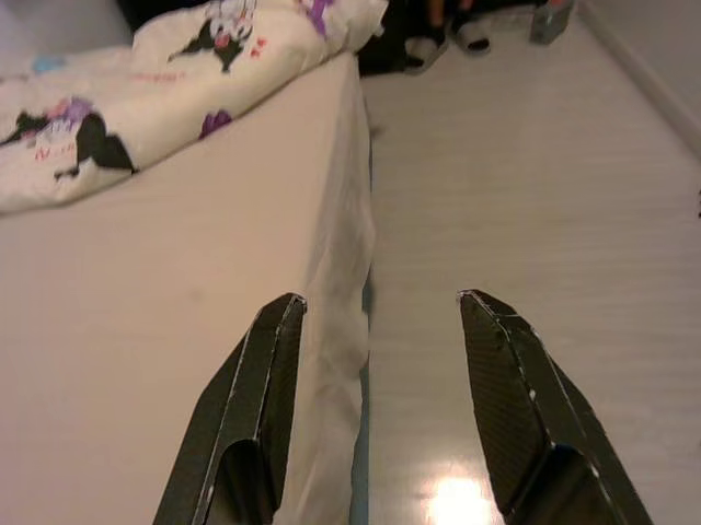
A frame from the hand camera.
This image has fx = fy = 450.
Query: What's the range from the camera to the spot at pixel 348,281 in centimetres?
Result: 75.3 cm or so.
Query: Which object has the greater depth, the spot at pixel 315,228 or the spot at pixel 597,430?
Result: That's the spot at pixel 315,228.
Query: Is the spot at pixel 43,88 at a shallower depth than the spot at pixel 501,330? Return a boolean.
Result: False
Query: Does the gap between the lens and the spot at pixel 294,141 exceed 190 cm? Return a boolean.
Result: False
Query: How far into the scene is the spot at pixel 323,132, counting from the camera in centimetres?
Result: It's about 84.2 cm away.
